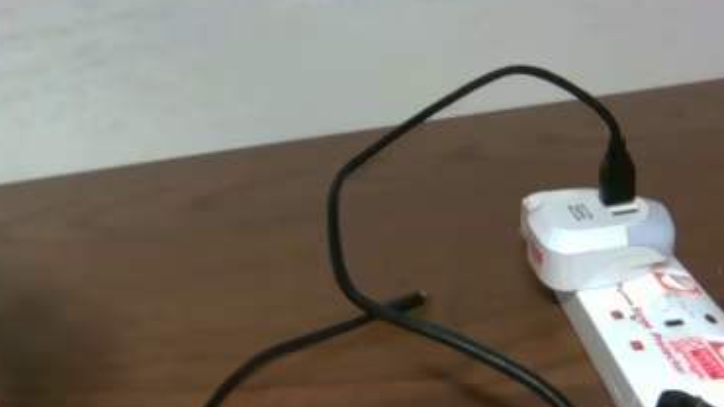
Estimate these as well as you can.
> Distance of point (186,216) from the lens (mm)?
Around 514 millimeters
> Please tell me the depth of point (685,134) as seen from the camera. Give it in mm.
Around 531 millimeters
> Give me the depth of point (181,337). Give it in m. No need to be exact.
Around 0.38 meters
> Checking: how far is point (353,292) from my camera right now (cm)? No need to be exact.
Around 40 centimeters
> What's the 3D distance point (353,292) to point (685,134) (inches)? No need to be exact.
Around 12 inches
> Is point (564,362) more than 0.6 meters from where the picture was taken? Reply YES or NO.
NO
